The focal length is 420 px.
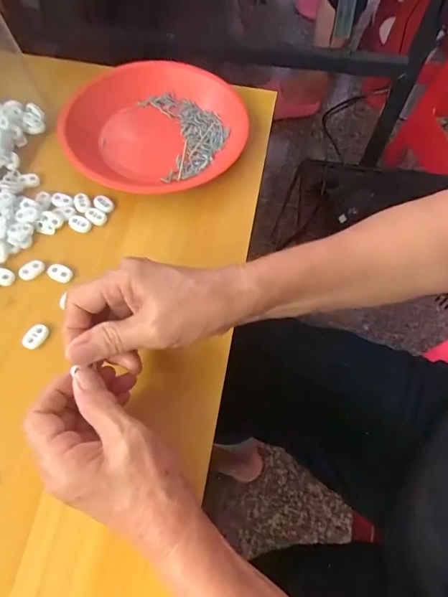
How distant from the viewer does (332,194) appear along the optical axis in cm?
67.4

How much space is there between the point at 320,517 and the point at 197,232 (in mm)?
628

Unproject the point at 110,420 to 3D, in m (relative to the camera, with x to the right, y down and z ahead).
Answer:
(-0.072, 0.077, 0.263)

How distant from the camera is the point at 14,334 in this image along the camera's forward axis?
0.354m

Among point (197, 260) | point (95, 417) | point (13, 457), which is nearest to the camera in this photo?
point (95, 417)

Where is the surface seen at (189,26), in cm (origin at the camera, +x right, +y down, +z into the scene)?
(-8.5, -67.7, 103.9)

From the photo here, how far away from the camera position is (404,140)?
4.001ft

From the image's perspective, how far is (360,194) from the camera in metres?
0.673

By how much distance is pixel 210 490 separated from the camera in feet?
2.573

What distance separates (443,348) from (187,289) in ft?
1.187

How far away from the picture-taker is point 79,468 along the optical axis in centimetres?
24.4

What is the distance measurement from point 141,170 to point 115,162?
0.031 metres

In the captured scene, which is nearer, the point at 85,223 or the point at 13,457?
the point at 13,457

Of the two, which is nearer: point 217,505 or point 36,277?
point 36,277

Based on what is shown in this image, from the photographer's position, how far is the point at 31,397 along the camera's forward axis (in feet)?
1.093

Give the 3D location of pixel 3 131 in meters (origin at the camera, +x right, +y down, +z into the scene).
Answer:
(-0.226, -0.171, 0.427)

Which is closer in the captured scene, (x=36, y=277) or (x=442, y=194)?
(x=442, y=194)

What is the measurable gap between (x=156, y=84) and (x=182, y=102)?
0.036 m

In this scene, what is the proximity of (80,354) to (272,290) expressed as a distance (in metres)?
0.138

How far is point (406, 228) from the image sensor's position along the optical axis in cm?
32.5

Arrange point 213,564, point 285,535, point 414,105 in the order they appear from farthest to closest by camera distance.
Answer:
point 414,105
point 285,535
point 213,564

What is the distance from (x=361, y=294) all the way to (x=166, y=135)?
0.934 ft

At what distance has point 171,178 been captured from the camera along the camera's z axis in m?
0.437
